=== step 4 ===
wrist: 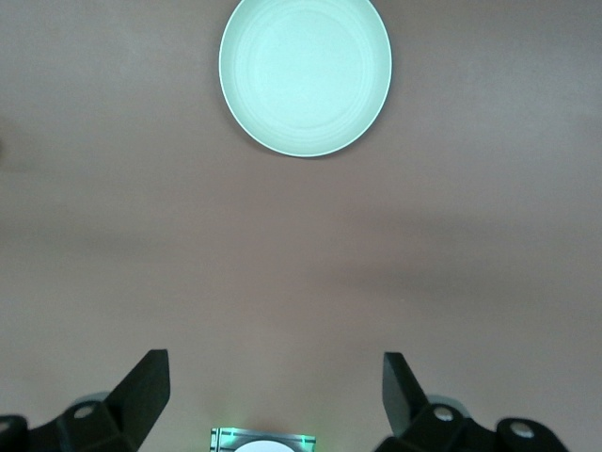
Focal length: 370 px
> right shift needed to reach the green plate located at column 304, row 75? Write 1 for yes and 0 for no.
1
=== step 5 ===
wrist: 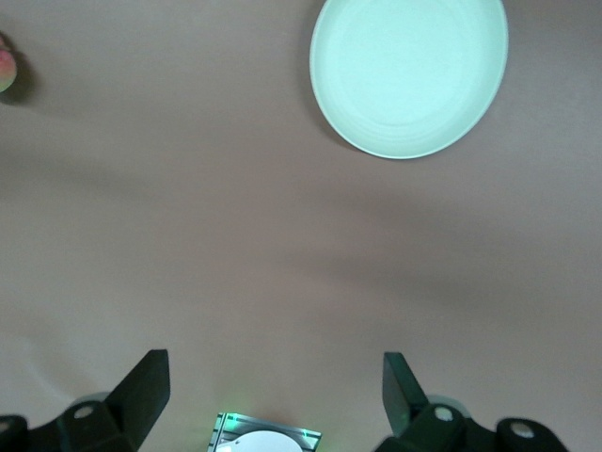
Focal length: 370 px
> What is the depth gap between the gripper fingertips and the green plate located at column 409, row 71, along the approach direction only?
30.2 centimetres
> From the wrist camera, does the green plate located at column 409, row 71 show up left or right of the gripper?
right
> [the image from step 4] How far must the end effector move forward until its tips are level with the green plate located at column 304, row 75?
35.9 centimetres
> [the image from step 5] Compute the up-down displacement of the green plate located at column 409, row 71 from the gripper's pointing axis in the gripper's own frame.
21.6 centimetres up
